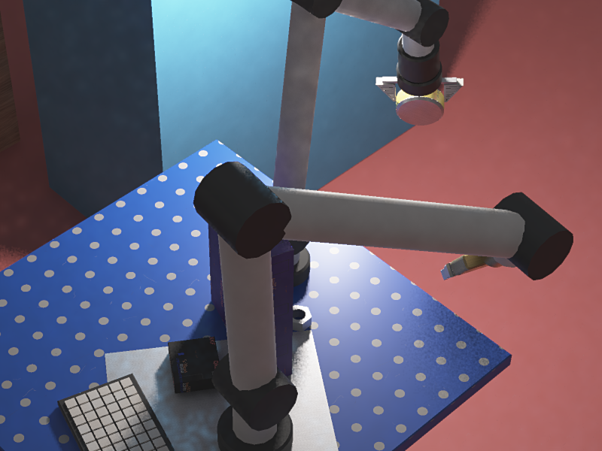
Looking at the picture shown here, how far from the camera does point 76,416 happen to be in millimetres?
2365

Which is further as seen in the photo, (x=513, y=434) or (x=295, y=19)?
(x=513, y=434)

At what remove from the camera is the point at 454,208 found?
2112 millimetres

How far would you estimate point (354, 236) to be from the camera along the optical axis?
79.89 inches

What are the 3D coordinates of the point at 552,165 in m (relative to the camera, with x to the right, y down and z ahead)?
(0.640, -0.152, 3.795)

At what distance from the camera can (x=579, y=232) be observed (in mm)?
3627

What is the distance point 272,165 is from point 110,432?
1.277 metres

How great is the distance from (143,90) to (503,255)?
117.3cm

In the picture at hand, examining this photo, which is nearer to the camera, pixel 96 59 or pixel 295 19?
pixel 295 19

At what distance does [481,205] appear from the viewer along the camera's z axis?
368.8 centimetres

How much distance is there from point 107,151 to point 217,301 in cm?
93.8

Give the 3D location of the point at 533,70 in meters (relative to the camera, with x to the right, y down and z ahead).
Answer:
(0.634, -0.423, 4.065)

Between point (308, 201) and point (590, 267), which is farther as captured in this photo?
point (590, 267)

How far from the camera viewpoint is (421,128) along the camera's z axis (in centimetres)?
388.9

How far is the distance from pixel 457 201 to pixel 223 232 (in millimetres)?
1817

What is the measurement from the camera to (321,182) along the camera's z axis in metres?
3.708

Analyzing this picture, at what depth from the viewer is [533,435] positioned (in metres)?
3.192
